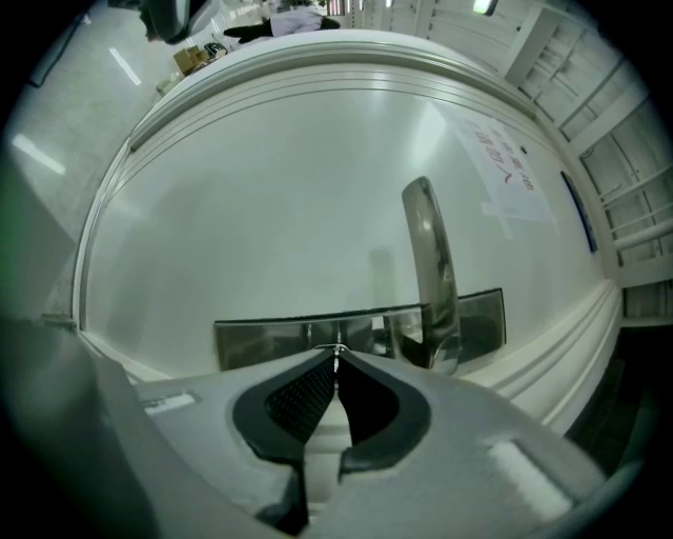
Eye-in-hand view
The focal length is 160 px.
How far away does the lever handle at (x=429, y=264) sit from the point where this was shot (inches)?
3.6 inches
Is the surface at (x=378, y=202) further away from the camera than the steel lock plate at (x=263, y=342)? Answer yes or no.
Yes
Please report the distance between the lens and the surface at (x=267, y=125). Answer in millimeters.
212 millimeters
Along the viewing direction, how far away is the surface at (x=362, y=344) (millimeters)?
135 millimeters
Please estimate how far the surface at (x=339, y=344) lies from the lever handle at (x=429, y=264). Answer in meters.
0.098 meters
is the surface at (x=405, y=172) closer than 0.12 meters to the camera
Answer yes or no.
No
